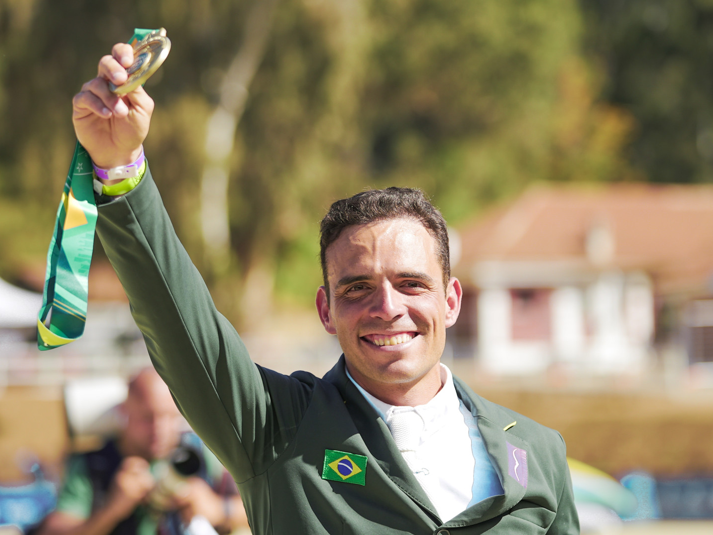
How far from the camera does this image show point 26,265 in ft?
105

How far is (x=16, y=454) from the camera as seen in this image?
1362 centimetres

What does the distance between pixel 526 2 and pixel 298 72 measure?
20.6m

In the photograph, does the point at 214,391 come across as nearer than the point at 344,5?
Yes

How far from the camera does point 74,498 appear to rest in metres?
3.15

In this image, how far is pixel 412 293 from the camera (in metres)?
1.88

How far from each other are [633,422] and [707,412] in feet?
5.81

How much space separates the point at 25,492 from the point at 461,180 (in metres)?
28.0

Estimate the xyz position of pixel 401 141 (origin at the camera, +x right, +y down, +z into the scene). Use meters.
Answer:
(1.73, -4.91, 37.34)

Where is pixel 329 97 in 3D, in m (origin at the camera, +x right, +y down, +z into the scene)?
(-0.52, -3.33, 18.79)

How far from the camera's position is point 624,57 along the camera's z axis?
4435 centimetres

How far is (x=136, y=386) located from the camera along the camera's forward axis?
3.18 meters

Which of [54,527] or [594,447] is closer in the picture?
[54,527]

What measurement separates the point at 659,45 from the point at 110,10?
101 feet

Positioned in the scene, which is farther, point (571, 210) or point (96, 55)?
point (571, 210)

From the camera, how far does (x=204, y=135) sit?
18.6m

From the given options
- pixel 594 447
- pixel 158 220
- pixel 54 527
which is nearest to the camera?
pixel 158 220

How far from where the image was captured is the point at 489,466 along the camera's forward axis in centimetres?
191

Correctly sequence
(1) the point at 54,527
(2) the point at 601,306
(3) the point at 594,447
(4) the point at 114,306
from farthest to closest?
(4) the point at 114,306, (2) the point at 601,306, (3) the point at 594,447, (1) the point at 54,527

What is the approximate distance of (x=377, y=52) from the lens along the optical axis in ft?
110

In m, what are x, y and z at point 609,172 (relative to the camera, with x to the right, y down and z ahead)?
(10.66, -4.00, 40.70)

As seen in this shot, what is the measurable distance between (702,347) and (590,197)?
12018 mm

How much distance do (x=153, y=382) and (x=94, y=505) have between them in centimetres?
45
